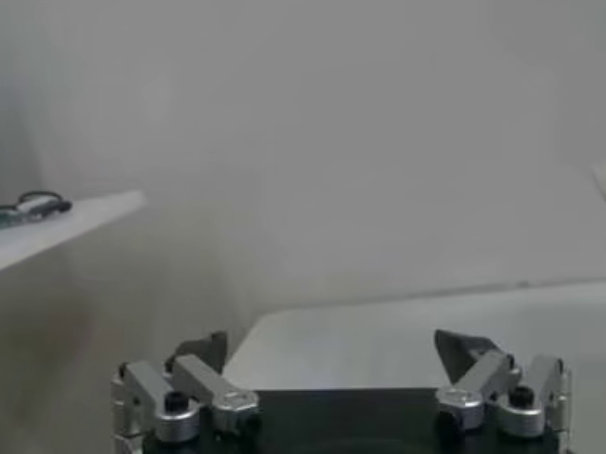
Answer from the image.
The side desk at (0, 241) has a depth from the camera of 47.0 centimeters.
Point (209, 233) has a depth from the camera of 74.8 centimeters.
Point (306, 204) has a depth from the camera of 70.0 centimeters.
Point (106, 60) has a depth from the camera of 72.3 centimeters.
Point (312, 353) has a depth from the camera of 59.0 centimeters.
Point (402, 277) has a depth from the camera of 69.3 centimeters.
